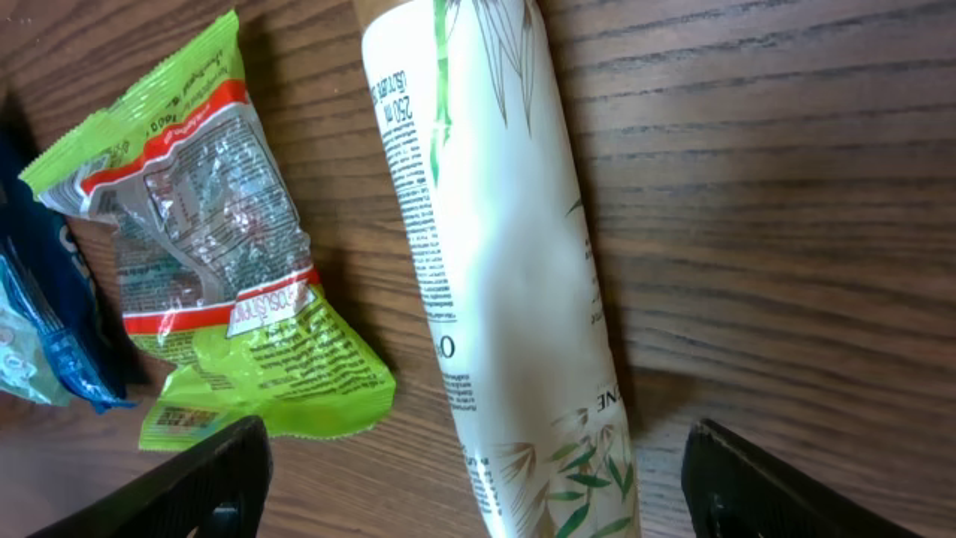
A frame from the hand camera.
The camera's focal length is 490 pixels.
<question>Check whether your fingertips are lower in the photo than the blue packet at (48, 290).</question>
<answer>Yes.</answer>
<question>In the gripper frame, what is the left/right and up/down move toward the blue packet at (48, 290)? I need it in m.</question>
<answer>The sideways and vertical offset from the gripper's axis to the blue packet at (48, 290) is 0.245 m left and 0.056 m down.</answer>
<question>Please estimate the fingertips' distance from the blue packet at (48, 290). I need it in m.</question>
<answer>About 0.304 m from the blue packet at (48, 290).</answer>
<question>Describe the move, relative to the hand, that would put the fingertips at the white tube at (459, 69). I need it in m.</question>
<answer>I'd say 0.004 m left, 0.066 m up and 0.050 m forward.</answer>
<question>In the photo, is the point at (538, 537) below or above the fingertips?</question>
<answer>The point at (538, 537) appears below the fingertips in the photo.</answer>
